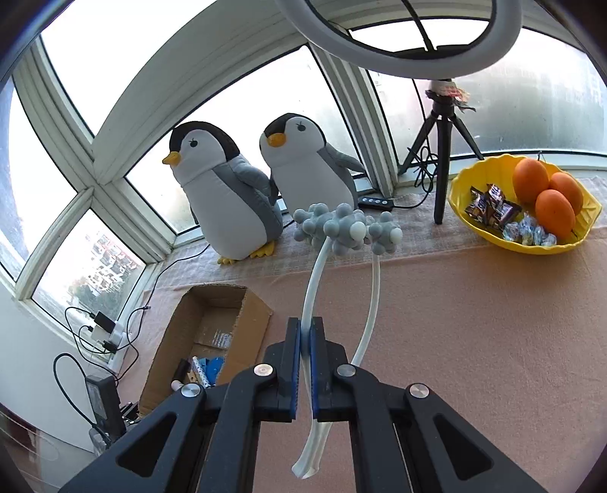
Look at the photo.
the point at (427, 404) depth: 0.056 meters
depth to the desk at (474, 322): 0.211 meters
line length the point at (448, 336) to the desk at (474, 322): 0.037 meters
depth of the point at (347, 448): 0.189 meters
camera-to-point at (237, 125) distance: 0.392 meters
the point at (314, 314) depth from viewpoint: 0.321 meters
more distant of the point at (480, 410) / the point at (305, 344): the point at (480, 410)
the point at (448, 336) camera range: 0.219 meters
